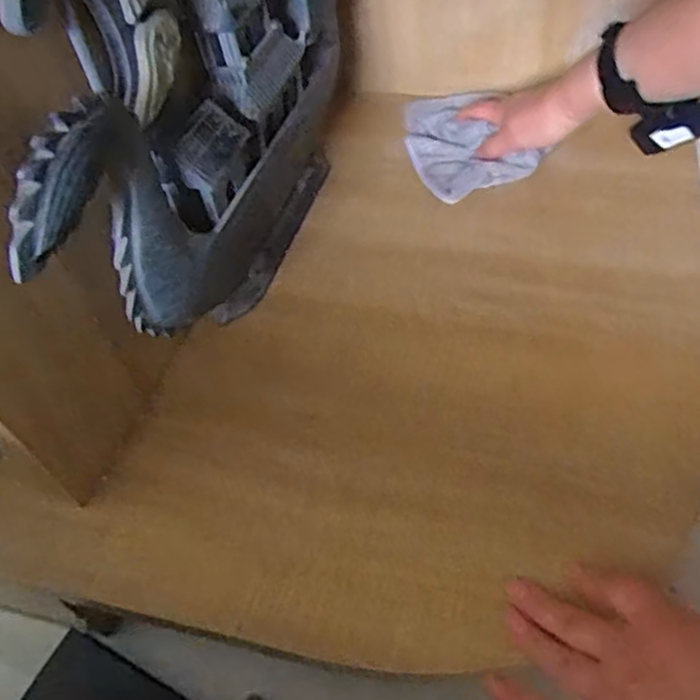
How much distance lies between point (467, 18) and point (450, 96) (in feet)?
0.276

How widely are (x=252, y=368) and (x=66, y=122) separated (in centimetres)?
22.5

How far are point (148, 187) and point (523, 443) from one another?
287mm

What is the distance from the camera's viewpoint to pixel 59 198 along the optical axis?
1.097ft

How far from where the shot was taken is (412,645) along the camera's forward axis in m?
0.374

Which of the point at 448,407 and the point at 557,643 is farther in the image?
the point at 448,407

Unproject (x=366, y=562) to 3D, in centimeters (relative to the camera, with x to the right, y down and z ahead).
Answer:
(1.1, 12.5, 40.7)

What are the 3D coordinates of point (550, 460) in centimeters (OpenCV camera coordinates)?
(13.1, 7.1, 42.9)

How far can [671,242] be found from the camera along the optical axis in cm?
52.0

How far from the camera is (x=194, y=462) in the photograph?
46.3 centimetres

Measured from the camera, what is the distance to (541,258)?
544 millimetres

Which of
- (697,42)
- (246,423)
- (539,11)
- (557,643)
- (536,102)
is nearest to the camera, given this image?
(557,643)

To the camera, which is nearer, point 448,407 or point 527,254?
point 448,407

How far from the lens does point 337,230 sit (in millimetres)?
591

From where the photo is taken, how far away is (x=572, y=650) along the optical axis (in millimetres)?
327

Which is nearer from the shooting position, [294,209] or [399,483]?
[399,483]

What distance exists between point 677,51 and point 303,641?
16.64 inches

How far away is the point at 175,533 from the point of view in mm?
436

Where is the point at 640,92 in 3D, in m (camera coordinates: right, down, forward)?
(0.212, -0.187, 0.457)

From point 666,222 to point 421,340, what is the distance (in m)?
0.237

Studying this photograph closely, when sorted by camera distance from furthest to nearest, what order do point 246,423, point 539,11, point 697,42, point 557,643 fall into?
point 539,11 → point 246,423 → point 697,42 → point 557,643

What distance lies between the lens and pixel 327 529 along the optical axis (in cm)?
42.2

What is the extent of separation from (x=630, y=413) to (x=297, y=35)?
15.61 inches
